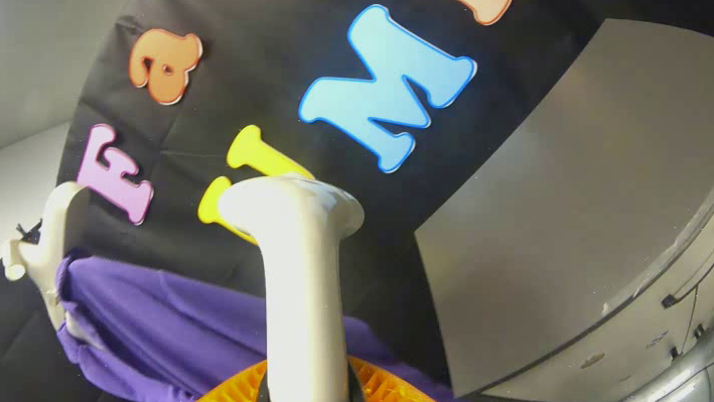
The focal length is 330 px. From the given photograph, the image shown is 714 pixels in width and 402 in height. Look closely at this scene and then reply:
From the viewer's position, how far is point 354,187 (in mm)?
815

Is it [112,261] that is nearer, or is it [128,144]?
[112,261]

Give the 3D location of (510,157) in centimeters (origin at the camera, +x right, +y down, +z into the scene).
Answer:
(22.3, -7.3, 44.0)

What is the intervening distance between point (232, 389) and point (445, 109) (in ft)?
2.473

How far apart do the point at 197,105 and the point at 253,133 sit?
18.3cm

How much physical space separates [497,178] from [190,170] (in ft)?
2.515

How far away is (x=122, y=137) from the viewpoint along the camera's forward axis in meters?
0.795

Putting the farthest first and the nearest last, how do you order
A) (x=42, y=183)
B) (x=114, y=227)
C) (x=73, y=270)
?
(x=42, y=183), (x=114, y=227), (x=73, y=270)

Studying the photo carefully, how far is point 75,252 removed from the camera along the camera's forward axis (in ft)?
0.915

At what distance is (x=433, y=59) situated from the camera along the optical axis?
687 millimetres

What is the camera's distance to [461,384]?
26.5cm

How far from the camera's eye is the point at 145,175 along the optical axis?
83.7 centimetres

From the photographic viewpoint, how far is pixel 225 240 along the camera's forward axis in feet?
2.926

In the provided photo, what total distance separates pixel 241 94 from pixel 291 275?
0.754 meters

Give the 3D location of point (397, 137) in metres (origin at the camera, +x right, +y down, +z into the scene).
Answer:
(0.097, -0.171, 0.762)

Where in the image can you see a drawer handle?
[701, 266]

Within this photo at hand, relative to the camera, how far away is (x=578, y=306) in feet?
0.741

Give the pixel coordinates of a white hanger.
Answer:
(40, 251)

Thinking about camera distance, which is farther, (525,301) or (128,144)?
(128,144)
